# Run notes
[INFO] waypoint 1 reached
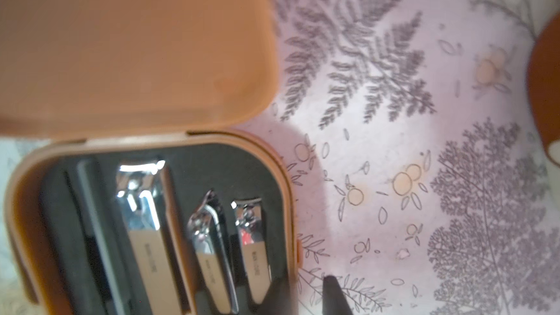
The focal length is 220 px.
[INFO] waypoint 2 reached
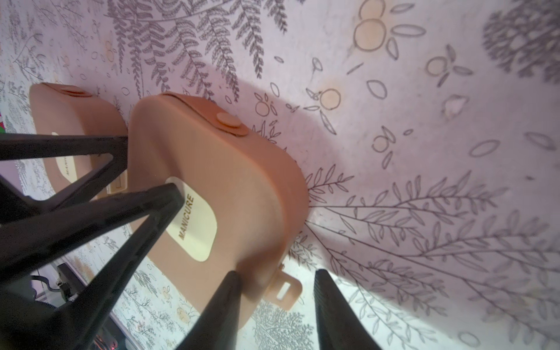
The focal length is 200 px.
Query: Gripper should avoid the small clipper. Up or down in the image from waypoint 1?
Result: down
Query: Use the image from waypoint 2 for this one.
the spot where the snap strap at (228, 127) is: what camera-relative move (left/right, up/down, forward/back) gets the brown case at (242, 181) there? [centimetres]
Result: left by 0.8 centimeters; up by 2.3 centimeters; forward by 1.0 centimeters
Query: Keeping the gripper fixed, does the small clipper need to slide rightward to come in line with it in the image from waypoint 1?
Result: yes
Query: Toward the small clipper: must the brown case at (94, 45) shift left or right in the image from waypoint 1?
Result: right
